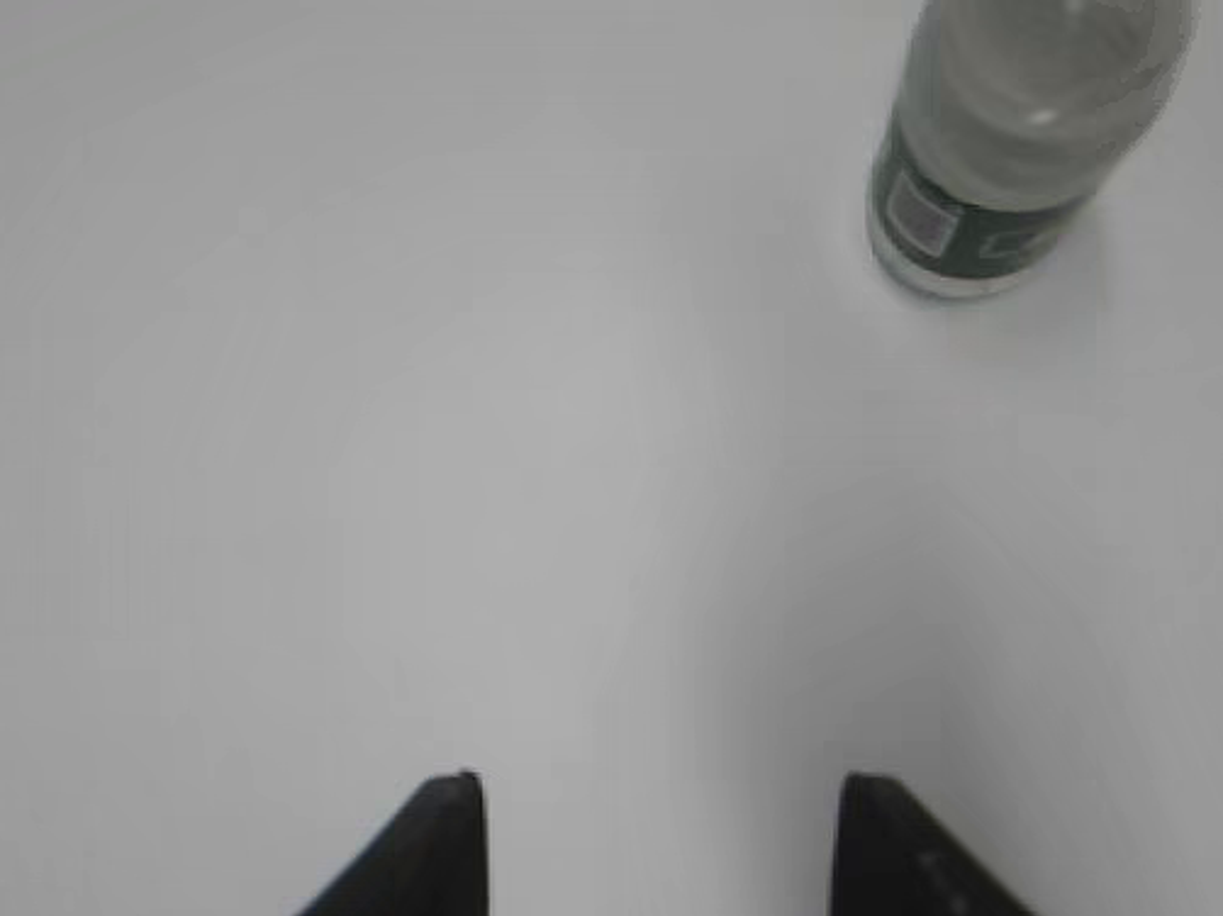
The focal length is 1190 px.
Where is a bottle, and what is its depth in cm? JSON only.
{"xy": [1026, 96], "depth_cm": 25.4}
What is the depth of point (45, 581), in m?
0.38
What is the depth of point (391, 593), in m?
0.37
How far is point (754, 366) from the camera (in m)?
0.37
